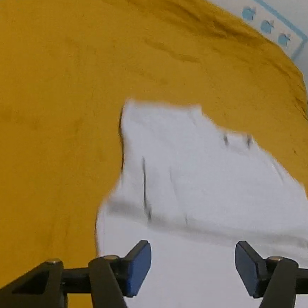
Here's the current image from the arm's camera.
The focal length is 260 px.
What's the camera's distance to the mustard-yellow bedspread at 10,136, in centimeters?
Maybe 34.0 cm.
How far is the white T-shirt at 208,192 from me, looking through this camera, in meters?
Around 0.460 m.
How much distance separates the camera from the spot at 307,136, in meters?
Approximately 1.039 m.
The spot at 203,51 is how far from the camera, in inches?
About 45.4 in from the camera.
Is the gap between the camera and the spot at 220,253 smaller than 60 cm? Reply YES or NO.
YES
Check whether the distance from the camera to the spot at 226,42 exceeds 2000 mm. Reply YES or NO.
NO
